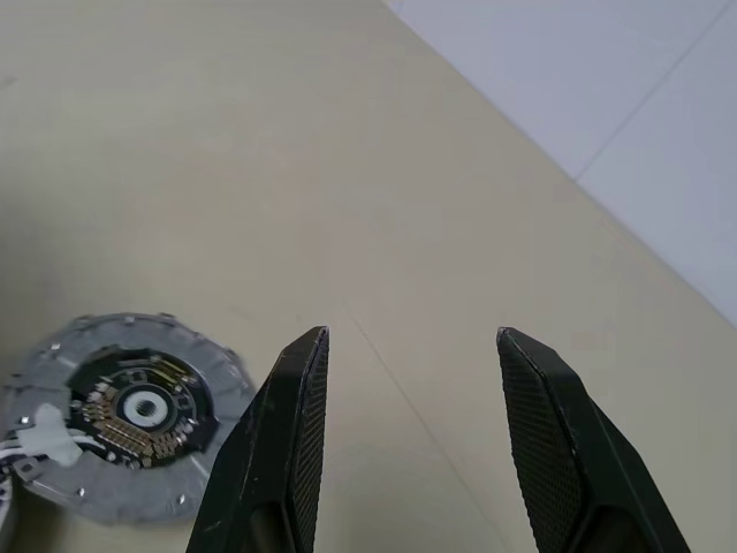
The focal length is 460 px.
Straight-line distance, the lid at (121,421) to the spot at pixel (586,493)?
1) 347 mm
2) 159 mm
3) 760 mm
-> 2) 159 mm
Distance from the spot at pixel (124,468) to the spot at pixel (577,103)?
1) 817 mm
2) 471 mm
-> 2) 471 mm
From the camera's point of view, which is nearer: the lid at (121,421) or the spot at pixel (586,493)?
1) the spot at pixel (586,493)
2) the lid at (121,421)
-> 1) the spot at pixel (586,493)
